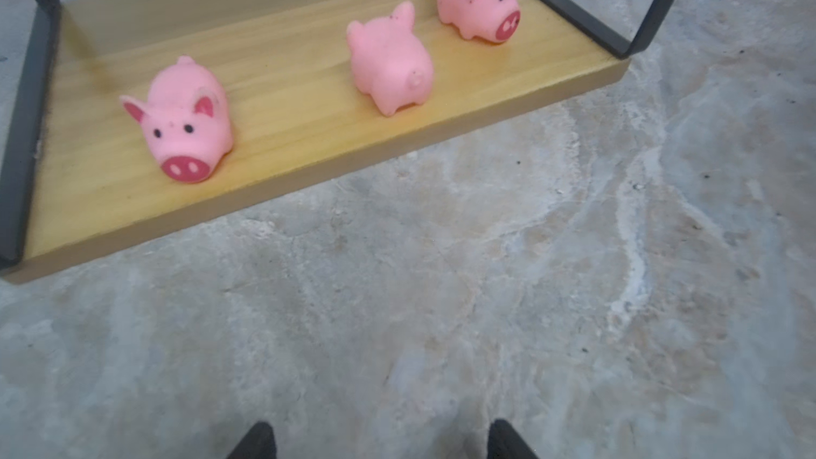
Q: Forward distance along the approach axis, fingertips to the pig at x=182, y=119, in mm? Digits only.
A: 76
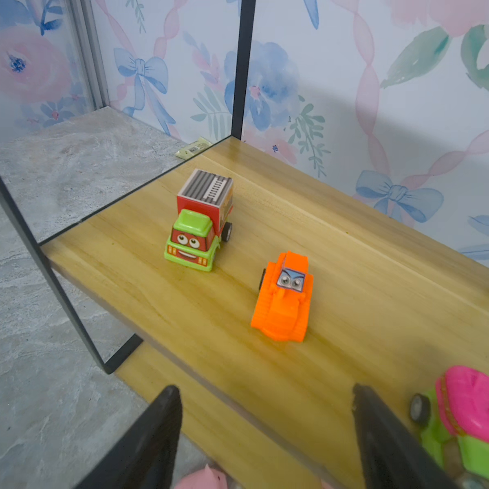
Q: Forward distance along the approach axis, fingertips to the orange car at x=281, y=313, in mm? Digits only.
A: 48
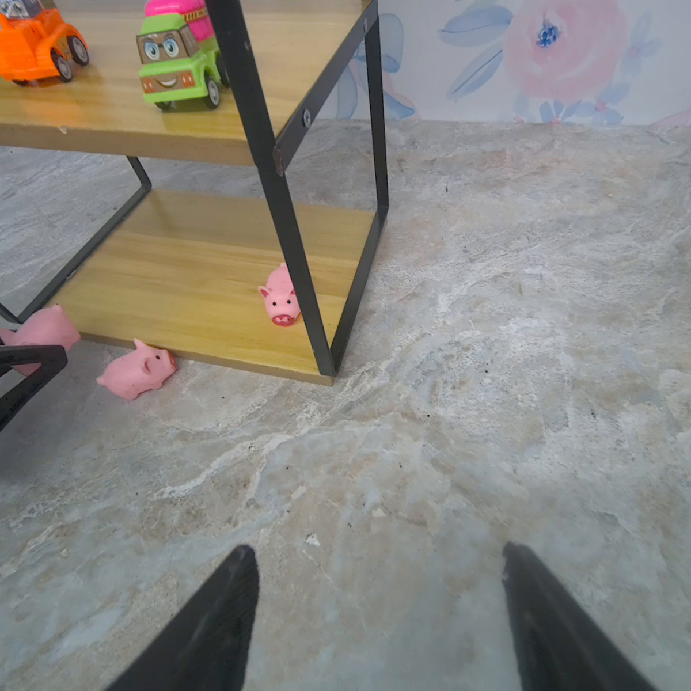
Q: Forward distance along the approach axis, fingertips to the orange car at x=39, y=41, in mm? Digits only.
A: 187
